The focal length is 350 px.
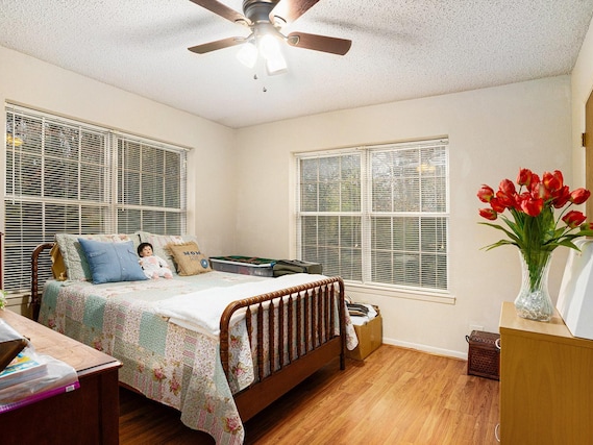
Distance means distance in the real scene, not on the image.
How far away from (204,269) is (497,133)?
3.03 meters

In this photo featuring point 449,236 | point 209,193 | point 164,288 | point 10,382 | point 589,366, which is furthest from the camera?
point 209,193

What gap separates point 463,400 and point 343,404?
2.86 ft

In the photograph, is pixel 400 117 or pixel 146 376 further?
pixel 400 117

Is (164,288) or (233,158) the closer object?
(164,288)

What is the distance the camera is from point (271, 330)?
2152 millimetres

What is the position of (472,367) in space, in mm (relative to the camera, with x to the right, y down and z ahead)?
(1479, 1215, 2904)

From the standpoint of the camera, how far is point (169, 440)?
200 cm

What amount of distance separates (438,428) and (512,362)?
1.26m

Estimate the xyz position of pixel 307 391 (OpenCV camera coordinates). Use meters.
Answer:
(0.09, 1.25, 2.60)

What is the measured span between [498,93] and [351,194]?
66.7 inches

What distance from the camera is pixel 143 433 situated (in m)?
2.07

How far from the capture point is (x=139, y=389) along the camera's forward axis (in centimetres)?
214

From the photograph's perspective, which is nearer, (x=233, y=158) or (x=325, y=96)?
(x=325, y=96)

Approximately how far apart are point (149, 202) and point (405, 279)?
2.84 meters

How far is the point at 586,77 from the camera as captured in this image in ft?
7.53

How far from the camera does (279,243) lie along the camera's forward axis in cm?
432

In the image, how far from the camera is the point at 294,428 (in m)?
2.11

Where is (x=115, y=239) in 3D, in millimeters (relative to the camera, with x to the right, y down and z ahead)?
(-1582, 146, 3118)

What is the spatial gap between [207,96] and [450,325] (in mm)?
3284

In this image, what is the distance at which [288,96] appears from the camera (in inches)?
139

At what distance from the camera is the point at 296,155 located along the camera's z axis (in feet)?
14.2

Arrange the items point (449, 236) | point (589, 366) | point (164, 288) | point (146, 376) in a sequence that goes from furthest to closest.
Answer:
point (449, 236) → point (164, 288) → point (146, 376) → point (589, 366)
